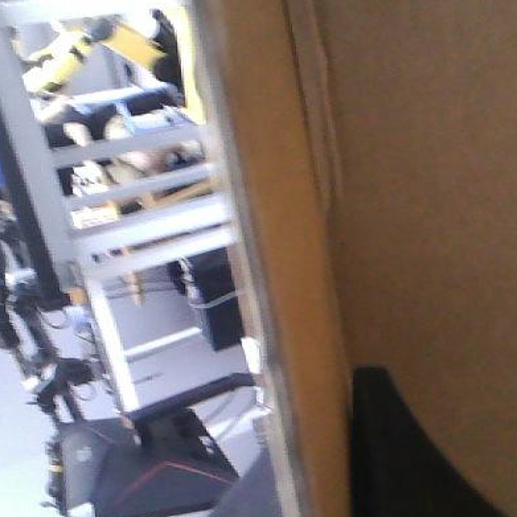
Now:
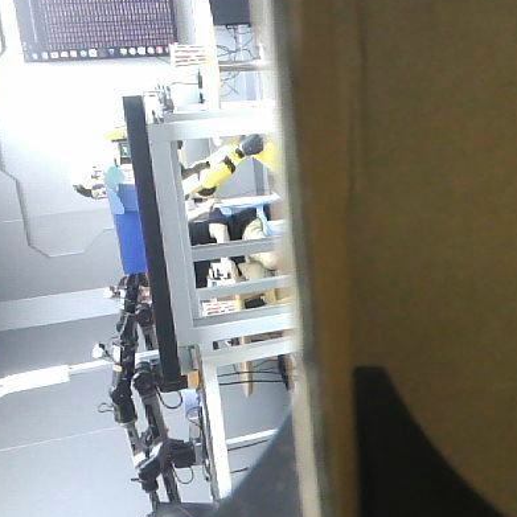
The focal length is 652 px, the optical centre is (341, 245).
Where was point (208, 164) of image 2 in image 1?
[51, 56]
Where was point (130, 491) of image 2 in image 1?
[27, 413]
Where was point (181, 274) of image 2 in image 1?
[44, 183]
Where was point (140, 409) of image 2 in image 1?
[23, 332]
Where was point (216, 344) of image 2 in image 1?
[96, 257]
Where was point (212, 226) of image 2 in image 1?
[68, 127]
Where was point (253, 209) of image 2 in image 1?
[112, 105]
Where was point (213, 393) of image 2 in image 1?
[101, 307]
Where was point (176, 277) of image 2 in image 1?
[38, 187]
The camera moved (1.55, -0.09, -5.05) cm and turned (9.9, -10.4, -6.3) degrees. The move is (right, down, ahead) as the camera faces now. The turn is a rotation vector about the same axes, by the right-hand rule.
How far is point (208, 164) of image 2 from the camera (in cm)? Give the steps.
Same point in image 1: (51, 56)
Lens distortion: small
Corrected for the turn = (51, 56) rotated by (-9.9, 10.4, 6.3) degrees = (205, 159)
Parallax in y = 159 - 164 = -5 px, too small to triangulate
Estimated depth: about 317.7 cm
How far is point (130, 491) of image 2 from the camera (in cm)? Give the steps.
Same point in image 1: (27, 413)
Lens distortion: small
Corrected for the turn = (27, 413) rotated by (-9.9, 10.4, 6.3) degrees = (128, 493)
Parallax in x = 128 - 130 = -2 px, too small to triangulate
Estimated depth: about 287.4 cm
